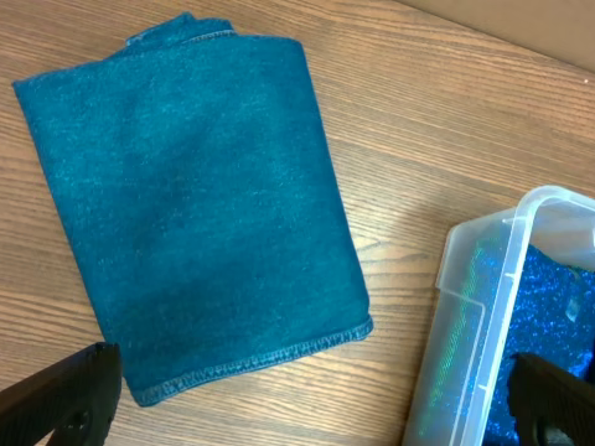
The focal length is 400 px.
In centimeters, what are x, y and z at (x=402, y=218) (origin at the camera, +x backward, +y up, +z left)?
(-41.2, 0.4, -10.8)

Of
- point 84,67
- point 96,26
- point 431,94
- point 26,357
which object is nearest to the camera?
point 84,67

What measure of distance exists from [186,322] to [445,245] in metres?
0.264

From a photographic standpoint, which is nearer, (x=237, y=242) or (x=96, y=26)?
(x=237, y=242)

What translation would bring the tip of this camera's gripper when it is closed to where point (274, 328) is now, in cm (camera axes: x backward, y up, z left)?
(-23.9, -5.4, 2.1)

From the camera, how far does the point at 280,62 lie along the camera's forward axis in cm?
34.1

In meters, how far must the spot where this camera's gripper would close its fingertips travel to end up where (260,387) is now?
0.313

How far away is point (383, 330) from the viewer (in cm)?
40.2

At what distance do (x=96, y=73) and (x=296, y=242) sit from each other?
0.202 meters

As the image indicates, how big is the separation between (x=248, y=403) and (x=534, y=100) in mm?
445

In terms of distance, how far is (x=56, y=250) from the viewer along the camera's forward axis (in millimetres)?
363

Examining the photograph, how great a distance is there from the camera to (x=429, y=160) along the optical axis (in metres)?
0.420

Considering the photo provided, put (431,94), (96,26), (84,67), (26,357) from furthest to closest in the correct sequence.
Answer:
(431,94)
(96,26)
(26,357)
(84,67)

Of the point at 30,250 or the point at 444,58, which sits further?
the point at 444,58

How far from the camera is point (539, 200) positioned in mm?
284

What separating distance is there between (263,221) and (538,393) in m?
0.266

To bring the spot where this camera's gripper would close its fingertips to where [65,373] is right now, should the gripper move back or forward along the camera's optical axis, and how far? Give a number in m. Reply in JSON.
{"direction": "back", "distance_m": 0.018}

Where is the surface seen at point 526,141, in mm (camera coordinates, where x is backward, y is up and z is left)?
(-439, 91, -256)

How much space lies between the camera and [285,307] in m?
0.335

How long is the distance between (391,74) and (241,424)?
37.8cm

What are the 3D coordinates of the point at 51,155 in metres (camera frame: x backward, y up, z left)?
(-0.320, 0.053, 0.192)

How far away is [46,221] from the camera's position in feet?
1.193

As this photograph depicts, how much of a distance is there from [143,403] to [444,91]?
41.7 centimetres

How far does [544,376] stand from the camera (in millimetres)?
79

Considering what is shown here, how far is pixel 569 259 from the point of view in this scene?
14.70 inches

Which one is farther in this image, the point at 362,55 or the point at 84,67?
the point at 362,55

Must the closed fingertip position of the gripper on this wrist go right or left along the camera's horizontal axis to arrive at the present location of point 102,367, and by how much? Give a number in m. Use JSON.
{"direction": "left", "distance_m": 0.046}
